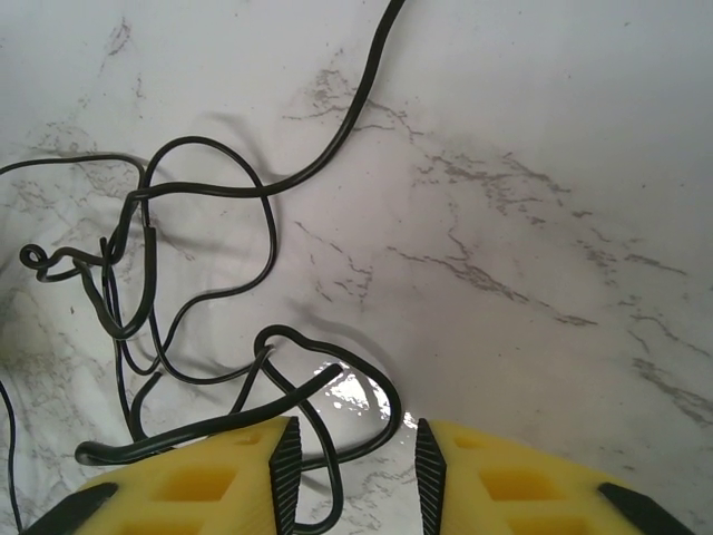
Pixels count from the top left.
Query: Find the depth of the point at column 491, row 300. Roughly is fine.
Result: In this image, the depth of the point at column 491, row 300 is roughly 0.10 meters.
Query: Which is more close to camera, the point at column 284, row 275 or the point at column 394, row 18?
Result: In the comparison between the point at column 284, row 275 and the point at column 394, row 18, the closer to the camera is the point at column 394, row 18.
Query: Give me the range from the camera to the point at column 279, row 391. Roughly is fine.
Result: The estimated depth of the point at column 279, row 391 from the camera is 0.13 meters.
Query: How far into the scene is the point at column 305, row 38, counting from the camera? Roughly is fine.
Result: From the viewpoint of this photo, the point at column 305, row 38 is 0.11 meters away.
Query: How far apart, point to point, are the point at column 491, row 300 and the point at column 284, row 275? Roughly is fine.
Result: The distance separating the point at column 491, row 300 and the point at column 284, row 275 is roughly 0.06 meters.
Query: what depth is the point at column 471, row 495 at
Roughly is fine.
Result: The photo places the point at column 471, row 495 at a depth of 0.06 meters.
